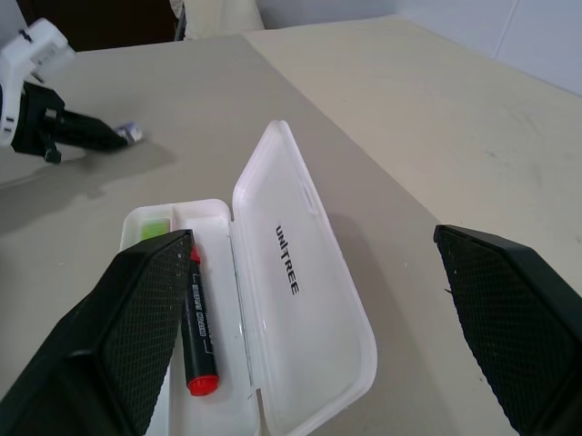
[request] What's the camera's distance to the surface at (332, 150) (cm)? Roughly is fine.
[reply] 40 centimeters.
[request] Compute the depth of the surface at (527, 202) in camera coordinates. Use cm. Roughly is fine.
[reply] 34 centimeters.
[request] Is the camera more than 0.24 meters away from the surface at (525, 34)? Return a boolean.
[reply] True
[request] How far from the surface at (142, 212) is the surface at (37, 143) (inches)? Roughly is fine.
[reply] 5 inches.
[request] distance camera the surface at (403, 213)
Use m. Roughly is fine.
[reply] 0.32 meters.
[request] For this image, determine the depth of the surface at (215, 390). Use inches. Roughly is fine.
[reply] 8 inches.
